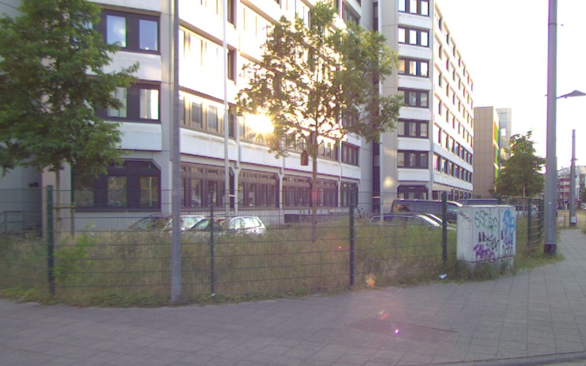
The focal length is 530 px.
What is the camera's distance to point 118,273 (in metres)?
8.17

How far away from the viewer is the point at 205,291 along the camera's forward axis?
26.7ft

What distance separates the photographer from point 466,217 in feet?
34.4

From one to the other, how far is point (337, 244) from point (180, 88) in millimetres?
4832

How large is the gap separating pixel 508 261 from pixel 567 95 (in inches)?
249

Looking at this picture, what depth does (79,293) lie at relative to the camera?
320 inches

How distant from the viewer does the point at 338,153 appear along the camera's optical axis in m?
47.5

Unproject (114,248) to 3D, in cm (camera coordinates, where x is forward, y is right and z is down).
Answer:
(966, -323, 116)

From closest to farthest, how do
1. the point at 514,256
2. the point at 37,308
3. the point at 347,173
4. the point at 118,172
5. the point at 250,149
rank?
the point at 37,308, the point at 514,256, the point at 118,172, the point at 250,149, the point at 347,173

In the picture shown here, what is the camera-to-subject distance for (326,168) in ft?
144

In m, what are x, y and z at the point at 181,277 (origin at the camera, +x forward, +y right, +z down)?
(8.31, -1.75, 1.45)

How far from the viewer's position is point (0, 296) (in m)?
8.25

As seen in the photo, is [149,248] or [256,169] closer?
[149,248]

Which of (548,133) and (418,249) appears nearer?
(418,249)

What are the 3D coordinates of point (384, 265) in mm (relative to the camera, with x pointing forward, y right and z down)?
(9824, 1738, 1501)

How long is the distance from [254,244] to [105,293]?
3161 millimetres

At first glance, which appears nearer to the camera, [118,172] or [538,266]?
[538,266]

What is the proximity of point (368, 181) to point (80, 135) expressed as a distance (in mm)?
45128

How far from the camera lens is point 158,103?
2572 cm

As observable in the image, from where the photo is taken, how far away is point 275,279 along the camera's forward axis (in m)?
8.64

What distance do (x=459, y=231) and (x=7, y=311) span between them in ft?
26.3

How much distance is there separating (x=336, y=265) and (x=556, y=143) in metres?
8.78

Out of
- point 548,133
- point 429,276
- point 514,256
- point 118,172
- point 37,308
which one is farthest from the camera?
point 118,172
